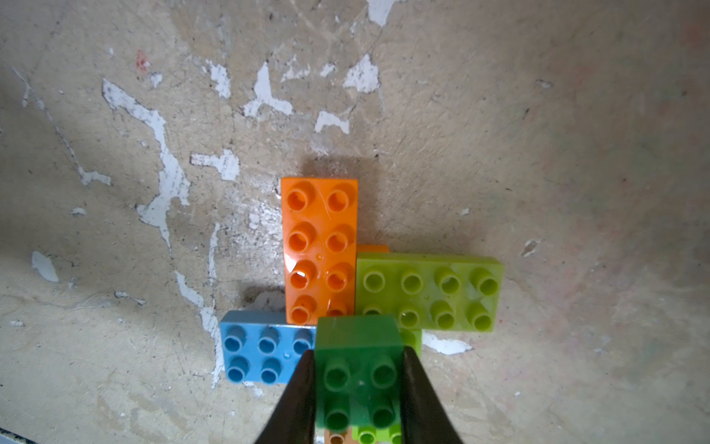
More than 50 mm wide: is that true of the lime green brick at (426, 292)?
No
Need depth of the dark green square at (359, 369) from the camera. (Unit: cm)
8.8 cm
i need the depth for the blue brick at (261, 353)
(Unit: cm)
12.1 cm
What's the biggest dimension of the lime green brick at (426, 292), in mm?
63 mm
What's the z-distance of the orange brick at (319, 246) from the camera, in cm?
10.8 cm
